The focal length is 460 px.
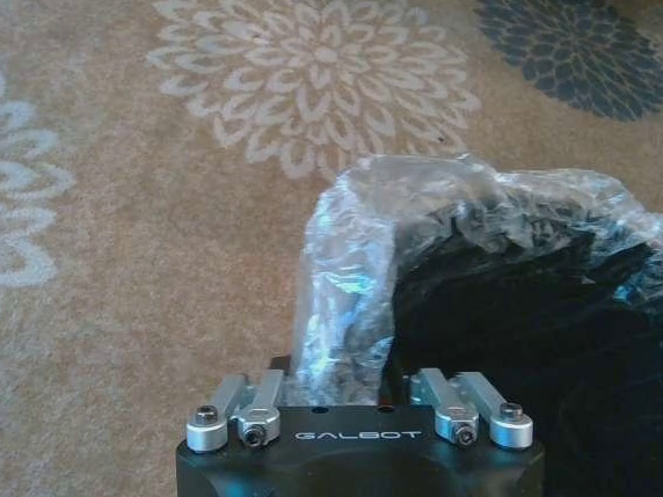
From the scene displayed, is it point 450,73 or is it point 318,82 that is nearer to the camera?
point 318,82

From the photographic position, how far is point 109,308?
402 mm

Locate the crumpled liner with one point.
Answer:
[347, 291]

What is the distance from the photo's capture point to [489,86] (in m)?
0.70

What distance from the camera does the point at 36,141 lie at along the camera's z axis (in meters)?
0.46

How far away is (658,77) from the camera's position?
83.3 centimetres

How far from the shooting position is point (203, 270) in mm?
442

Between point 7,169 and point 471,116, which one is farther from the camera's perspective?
point 471,116

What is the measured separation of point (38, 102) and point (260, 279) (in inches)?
12.32

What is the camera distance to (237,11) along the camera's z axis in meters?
0.64

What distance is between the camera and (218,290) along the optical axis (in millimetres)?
436

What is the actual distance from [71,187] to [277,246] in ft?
0.70

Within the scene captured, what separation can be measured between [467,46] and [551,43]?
178 millimetres

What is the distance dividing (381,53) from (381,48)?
13 millimetres

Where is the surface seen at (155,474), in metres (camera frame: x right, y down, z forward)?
(-0.138, 0.178, 0.349)

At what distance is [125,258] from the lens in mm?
428

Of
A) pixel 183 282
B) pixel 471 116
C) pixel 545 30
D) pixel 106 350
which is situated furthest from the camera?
pixel 545 30

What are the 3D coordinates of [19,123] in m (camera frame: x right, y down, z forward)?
(-0.327, -0.131, 0.469)
